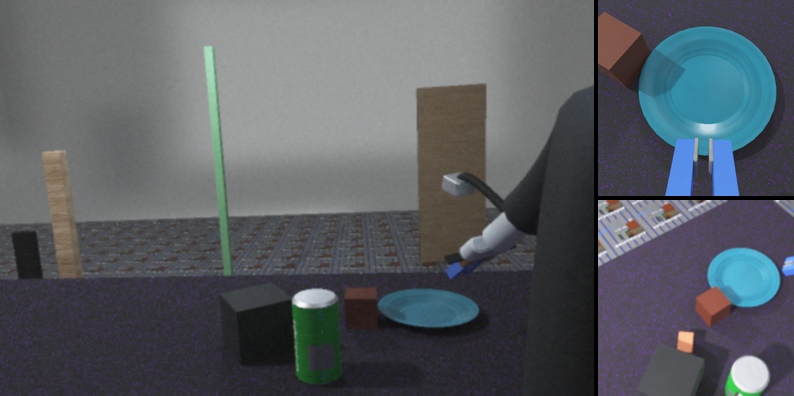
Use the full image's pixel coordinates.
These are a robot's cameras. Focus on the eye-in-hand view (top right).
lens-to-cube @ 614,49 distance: 8.5 inches.
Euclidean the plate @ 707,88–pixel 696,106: 1.2 inches.
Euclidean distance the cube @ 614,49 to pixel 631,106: 3.0 inches.
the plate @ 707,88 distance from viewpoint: 10.1 inches.
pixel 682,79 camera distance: 10.2 inches.
